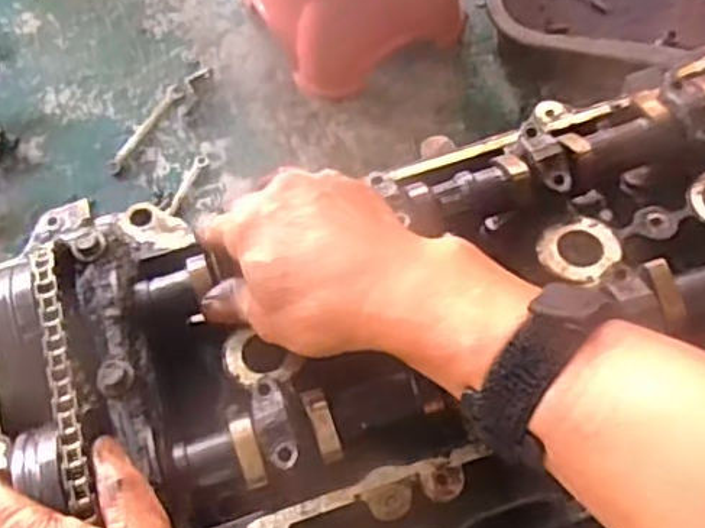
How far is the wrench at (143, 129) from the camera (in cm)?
104.8
